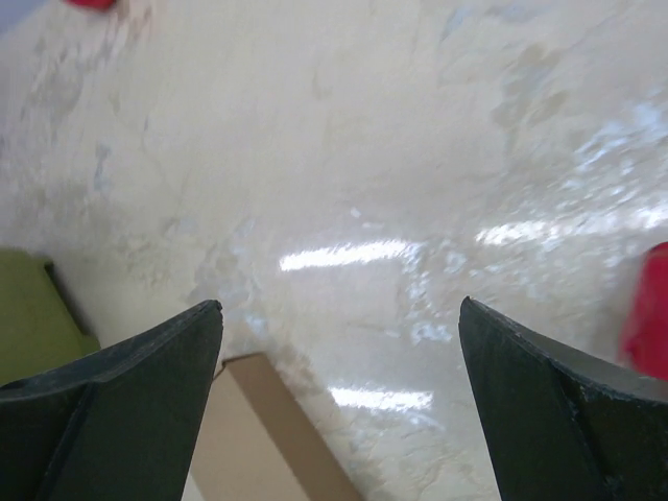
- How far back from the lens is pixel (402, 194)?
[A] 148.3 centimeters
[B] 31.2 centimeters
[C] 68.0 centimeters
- [B] 31.2 centimeters
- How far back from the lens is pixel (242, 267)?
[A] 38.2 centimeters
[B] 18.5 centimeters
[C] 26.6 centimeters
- [A] 38.2 centimeters
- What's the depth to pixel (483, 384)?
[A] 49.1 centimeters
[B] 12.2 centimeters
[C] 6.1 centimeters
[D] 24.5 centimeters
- [B] 12.2 centimeters
